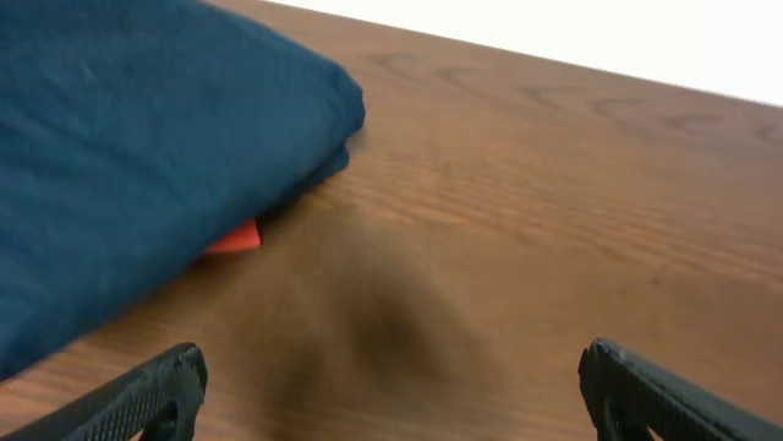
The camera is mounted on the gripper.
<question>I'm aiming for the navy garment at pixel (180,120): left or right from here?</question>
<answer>Left.</answer>
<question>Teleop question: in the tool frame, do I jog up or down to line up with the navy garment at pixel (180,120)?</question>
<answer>Up.</answer>
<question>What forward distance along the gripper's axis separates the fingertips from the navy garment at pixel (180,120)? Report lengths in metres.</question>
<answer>0.147 metres.</answer>
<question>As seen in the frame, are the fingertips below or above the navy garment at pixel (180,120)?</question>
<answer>Below.</answer>
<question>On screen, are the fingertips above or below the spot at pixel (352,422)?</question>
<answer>Above.</answer>
